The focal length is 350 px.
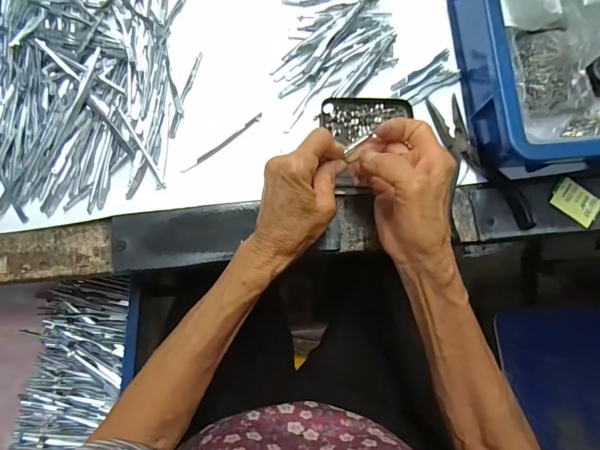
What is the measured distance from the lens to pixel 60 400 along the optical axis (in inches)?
15.28

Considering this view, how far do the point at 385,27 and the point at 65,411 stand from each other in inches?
22.44

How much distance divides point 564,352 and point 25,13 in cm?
123.6

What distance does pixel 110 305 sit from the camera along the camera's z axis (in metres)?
0.44

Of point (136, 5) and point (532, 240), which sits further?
point (532, 240)

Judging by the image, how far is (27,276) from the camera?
302 millimetres

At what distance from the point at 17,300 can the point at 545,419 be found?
1186 mm

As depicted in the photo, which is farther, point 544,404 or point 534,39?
point 544,404

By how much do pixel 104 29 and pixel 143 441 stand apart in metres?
0.40

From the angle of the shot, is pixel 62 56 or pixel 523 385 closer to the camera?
pixel 62 56

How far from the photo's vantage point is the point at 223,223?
33.2 cm

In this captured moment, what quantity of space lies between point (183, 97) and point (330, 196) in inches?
7.89

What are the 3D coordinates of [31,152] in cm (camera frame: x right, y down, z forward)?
(-26.8, -7.2, 31.8)

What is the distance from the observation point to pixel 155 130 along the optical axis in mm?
346

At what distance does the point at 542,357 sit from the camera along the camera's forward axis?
0.97 metres

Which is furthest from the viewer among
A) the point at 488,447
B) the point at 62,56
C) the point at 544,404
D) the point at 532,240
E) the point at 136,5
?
the point at 532,240

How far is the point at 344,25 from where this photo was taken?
39.0cm

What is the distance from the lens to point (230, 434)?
0.31 m

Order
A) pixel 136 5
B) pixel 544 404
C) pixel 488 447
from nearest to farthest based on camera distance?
pixel 488 447, pixel 136 5, pixel 544 404

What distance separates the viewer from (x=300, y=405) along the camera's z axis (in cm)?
34.2

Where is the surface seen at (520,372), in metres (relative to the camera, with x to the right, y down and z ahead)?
(0.555, 0.378, 0.996)

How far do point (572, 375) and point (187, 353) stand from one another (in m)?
1.03

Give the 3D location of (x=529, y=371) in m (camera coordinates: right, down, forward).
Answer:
(0.572, 0.371, 0.987)
